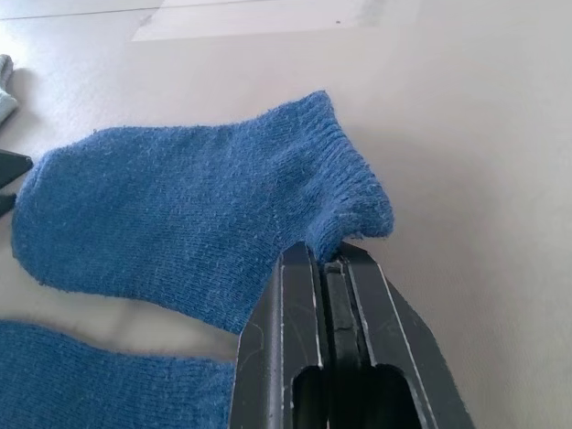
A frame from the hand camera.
The point at (72, 56) is at a depth of 238 mm.
As the crow flies, the point at (156, 22) to the point at (72, 56) is 64 mm.
The camera is separated from the point at (28, 179) by 150 mm.
